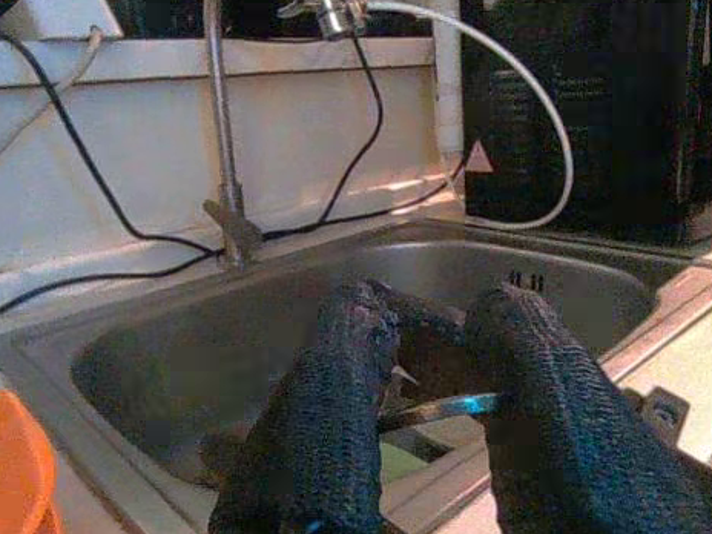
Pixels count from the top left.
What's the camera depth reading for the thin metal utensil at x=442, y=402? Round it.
roughly 8 cm
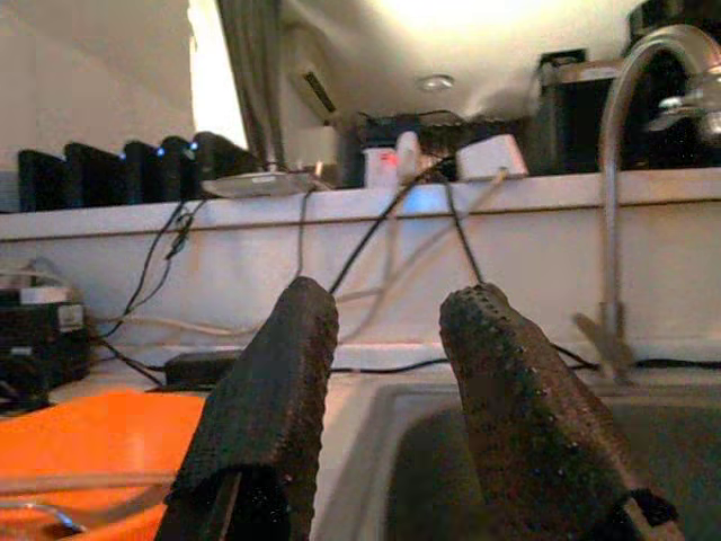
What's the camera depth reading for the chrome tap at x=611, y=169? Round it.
roughly 47 cm
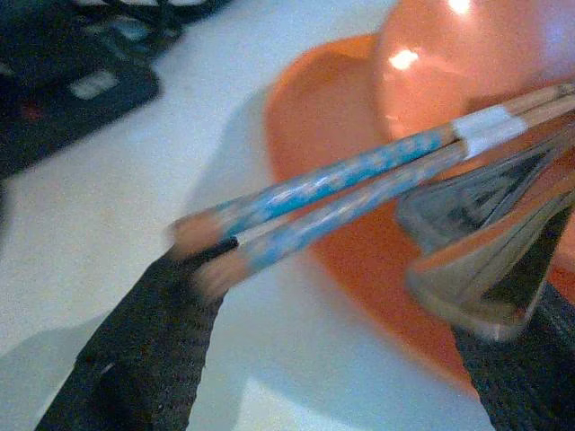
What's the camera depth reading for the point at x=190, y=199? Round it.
roughly 19 cm
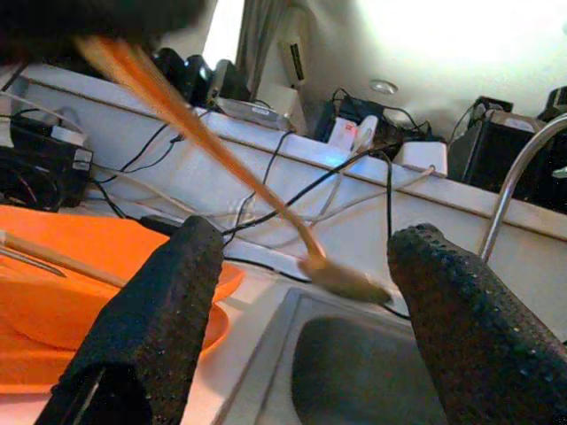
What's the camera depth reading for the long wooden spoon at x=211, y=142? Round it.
roughly 10 cm
